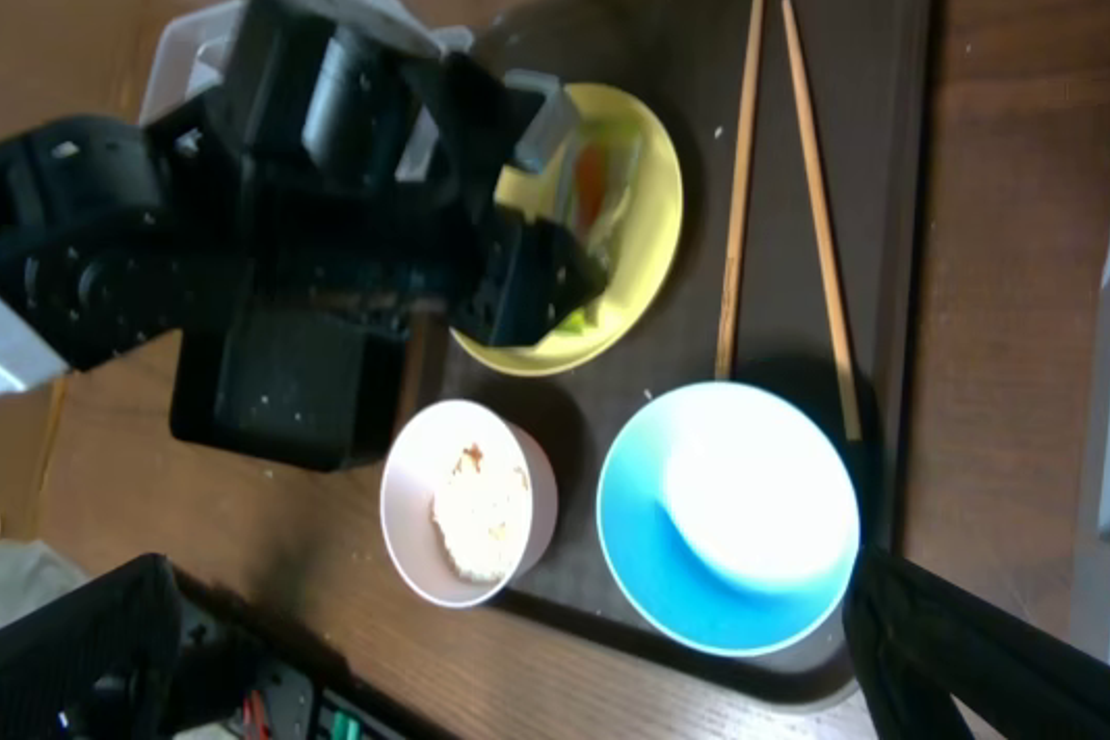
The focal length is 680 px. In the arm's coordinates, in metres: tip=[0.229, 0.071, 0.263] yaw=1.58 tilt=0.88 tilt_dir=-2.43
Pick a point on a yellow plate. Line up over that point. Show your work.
Yellow plate: at (645, 238)
Where the gripper would land: (849, 538)
Error right in the image ≈ -0.099 m
Error up in the image ≈ 0.165 m
Image right, in the arm's axes = (cos(yaw), sin(yaw)) = (cos(1.58), sin(1.58)) = (-0.009, 1.000)
Image up, in the arm's axes = (-sin(yaw), cos(yaw)) = (-1.000, -0.009)
Move = error right * image right + error up * image up = -0.099 * (-0.009, 1.000) + 0.165 * (-1.000, -0.009) = (-0.164, -0.100) m
Target = tip + move = (0.229, 0.071) + (-0.164, -0.100) = (0.065, -0.029) m
Distance to move = sqrt((-0.164)^2 + (-0.100)^2) = 0.192 m
Lined up already (within 0.02 m)? 0.192 >= 0.02, so no
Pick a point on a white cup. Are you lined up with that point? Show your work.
White cup: at (456, 425)
Where the gripper would land: (849, 538)
Error right in the image ≈ -0.223 m
Error up in the image ≈ 0.062 m
Image right, in the arm's axes = (cos(yaw), sin(yaw)) = (cos(1.58), sin(1.58)) = (-0.009, 1.000)
Image up, in the arm's axes = (-sin(yaw), cos(yaw)) = (-1.000, -0.009)
Move = error right * image right + error up * image up = -0.223 * (-0.009, 1.000) + 0.062 * (-1.000, -0.009) = (-0.060, -0.224) m
Target = tip + move = (0.229, 0.071) + (-0.060, -0.224) = (0.169, -0.153) m
Distance to move = sqrt((-0.060)^2 + (-0.224)^2) = 0.232 m
Lined up (within 0.02 m)? 0.232 >= 0.02, so no
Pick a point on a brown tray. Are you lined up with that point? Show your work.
Brown tray: at (655, 42)
Where the gripper would land: (849, 538)
Error right in the image ≈ -0.087 m
Error up in the image ≈ 0.290 m
Image right, in the arm's axes = (cos(yaw), sin(yaw)) = (cos(1.58), sin(1.58)) = (-0.009, 1.000)
Image up, in the arm's axes = (-sin(yaw), cos(yaw)) = (-1.000, -0.009)
Move = error right * image right + error up * image up = -0.087 * (-0.009, 1.000) + 0.290 * (-1.000, -0.009) = (-0.289, -0.090) m
Target = tip + move = (0.229, 0.071) + (-0.289, -0.090) = (-0.060, -0.019) m
Distance to move = sqrt((-0.289)^2 + (-0.090)^2) = 0.303 m
Lined up (within 0.02 m)? 0.303 >= 0.02, so no
